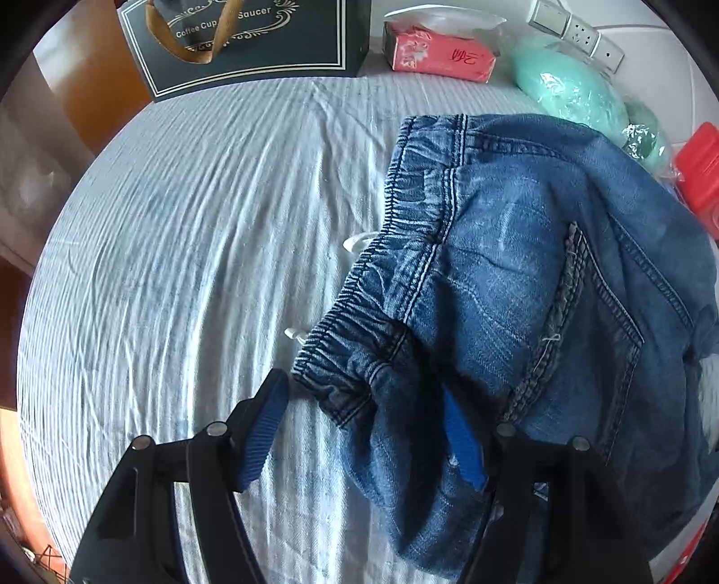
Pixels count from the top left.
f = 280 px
Question: Is there a striped white cloth in view? Return a boolean.
Answer: true

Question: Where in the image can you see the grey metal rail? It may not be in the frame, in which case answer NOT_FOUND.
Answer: NOT_FOUND

Question: How far does the camera sit from the spot at (x=464, y=405)? Round it. Say it as you would aloud.
Answer: nine centimetres

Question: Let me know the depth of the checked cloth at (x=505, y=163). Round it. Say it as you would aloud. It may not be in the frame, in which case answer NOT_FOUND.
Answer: NOT_FOUND

